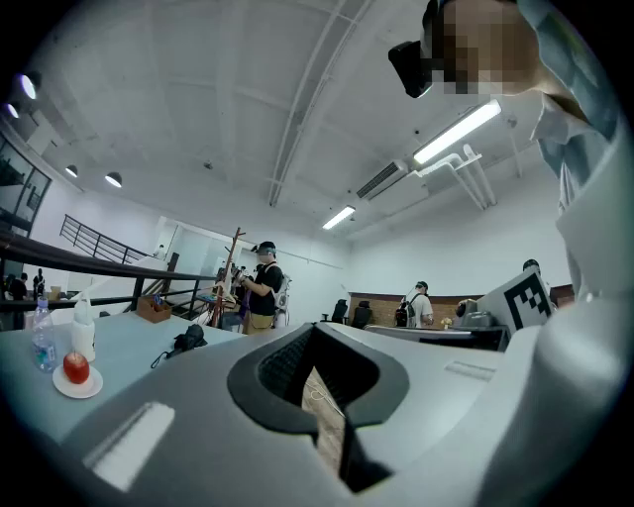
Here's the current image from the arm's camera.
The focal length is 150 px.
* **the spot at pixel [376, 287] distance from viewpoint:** 12 ft
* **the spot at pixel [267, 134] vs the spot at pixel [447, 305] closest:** the spot at pixel [447, 305]
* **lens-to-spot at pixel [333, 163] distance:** 9 ft
